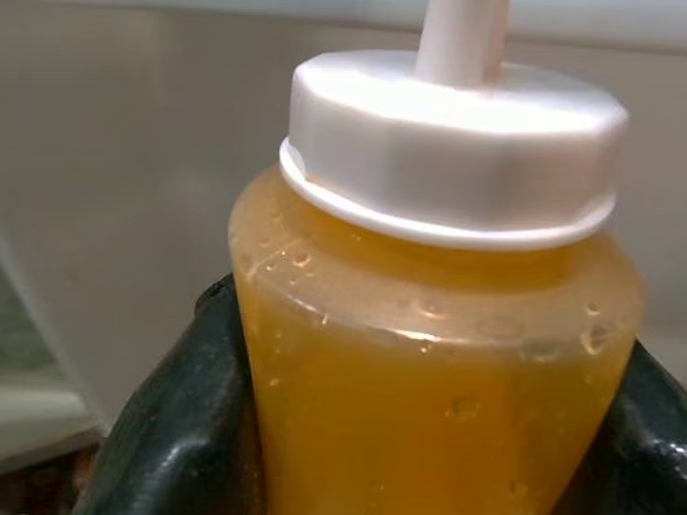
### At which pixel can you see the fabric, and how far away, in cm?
No fabric in this image

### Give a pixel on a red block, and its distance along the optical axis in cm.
No red block in view

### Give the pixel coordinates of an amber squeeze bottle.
<434, 381>

